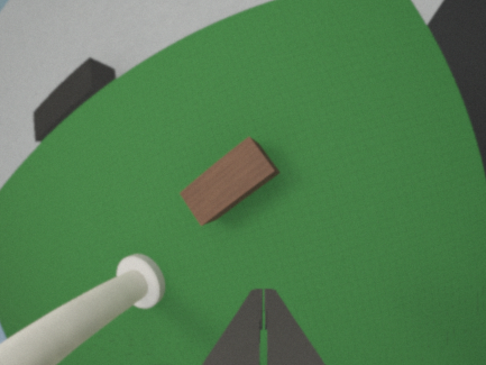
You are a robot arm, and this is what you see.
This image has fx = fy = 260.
Q: How far must the fingertips go to be at the block? Reply in plain English.
A: The block is located 18.5 cm from the end effector's fingertips.
Q: The gripper must shift which way to line up with the spot at pixel (338, 72), left or right? Reply in plain English.
A: To center on the spot at pixel (338, 72), the arm must translate right.
Q: Suppose you drive the end effector forward by 50 cm. Would you still come up short of the spot at pixel (190, 124)?
A: No.
Q: Lateral offset direction of the spot at pixel (349, 271) relative to the TCP: left or right? Reply in plain English.
A: With the gripper as reference, the spot at pixel (349, 271) sits to the right.
Q: How far is the spot at pixel (349, 271) in front of your fingers, counting only the direction they point? Reply in plain English.
A: Looking down the gripper's axis, the fingertips are behind the spot at pixel (349, 271) by 16.3 cm.
Q: Suppose you drive the end effector forward by 10 cm. Would you still come up short of the spot at pixel (338, 72)?
A: Yes.
Q: Is the gripper more to the left than the spot at pixel (190, 124) is?
A: No.
